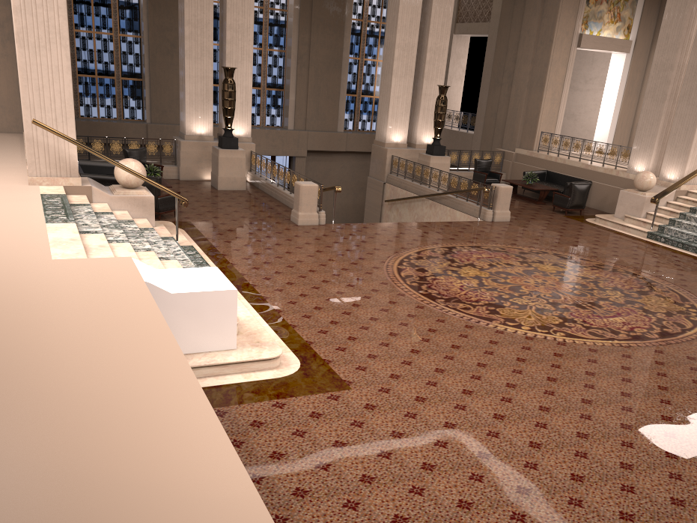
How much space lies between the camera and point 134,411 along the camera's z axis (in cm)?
393

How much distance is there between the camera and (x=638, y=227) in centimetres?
1554

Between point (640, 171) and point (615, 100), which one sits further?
point (615, 100)

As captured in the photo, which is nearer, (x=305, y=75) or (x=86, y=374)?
(x=86, y=374)

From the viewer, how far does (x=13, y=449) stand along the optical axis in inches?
136

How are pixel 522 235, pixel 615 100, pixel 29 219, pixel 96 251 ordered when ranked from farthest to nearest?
pixel 615 100 → pixel 522 235 → pixel 29 219 → pixel 96 251

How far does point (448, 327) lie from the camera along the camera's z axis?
28.0 feet

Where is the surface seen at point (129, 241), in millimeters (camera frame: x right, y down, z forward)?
(-2823, -246, 8600)

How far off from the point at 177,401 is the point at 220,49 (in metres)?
15.1

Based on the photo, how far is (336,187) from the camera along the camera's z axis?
1352cm

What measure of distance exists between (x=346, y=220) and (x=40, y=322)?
22.9m

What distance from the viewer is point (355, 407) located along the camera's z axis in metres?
6.21

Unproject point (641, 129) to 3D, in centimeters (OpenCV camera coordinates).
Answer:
(746, -333, 1724)

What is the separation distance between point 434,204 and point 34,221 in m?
11.1

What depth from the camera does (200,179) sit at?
17447 mm

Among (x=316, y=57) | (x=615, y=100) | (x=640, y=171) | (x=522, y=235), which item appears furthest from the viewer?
(x=316, y=57)

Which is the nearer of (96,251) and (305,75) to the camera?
(96,251)

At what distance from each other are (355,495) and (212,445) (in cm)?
164

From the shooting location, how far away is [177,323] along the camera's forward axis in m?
6.60

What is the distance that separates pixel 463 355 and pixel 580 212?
10914 millimetres

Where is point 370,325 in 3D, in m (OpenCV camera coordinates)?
(0.29, 0.82, 8.37)

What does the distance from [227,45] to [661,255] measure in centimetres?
1134

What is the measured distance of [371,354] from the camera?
747cm
